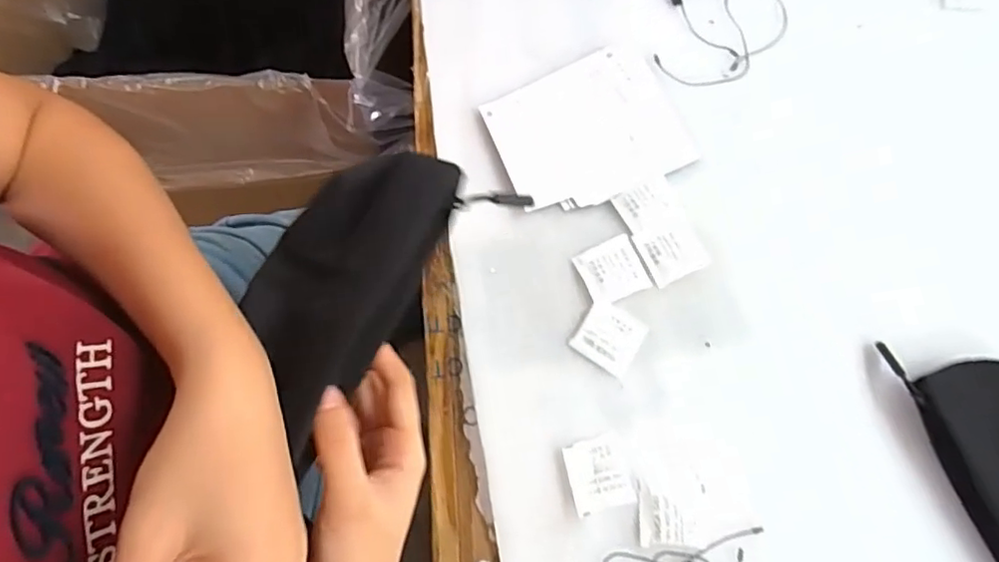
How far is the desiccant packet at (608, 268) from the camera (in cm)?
41.6
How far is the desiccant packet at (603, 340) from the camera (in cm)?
40.3
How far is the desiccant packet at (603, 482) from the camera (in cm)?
37.9
